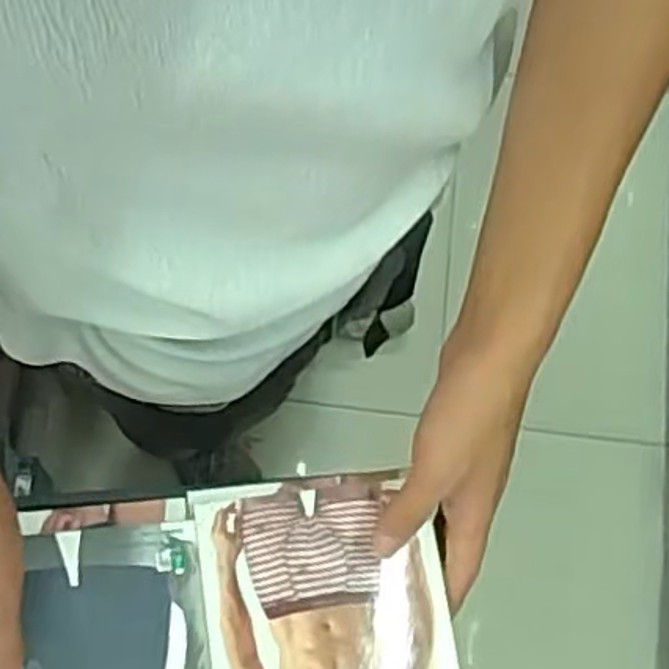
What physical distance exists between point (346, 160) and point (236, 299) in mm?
88

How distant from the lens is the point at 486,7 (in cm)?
42.6

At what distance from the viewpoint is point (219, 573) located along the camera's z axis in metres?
0.517

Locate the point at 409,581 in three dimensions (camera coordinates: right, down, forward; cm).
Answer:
(4.0, 13.7, 52.6)

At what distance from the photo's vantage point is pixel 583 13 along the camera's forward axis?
46.6cm

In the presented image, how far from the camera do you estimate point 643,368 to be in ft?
5.665

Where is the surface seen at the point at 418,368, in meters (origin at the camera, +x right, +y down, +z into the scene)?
(0.115, 0.052, 1.413)

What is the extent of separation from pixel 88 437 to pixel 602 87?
111.7 centimetres

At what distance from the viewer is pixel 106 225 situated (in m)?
0.390

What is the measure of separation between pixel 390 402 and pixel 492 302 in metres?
0.931

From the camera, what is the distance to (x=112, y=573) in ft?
1.655

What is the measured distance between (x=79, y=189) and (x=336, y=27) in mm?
112

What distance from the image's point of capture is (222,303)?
46.2 cm

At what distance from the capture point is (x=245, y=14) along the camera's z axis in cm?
30.4

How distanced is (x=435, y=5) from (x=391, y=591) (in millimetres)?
299

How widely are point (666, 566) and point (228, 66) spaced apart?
4.848ft

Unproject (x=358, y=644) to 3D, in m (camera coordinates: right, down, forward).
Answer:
(0.012, 0.169, 0.513)

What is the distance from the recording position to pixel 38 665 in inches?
18.66
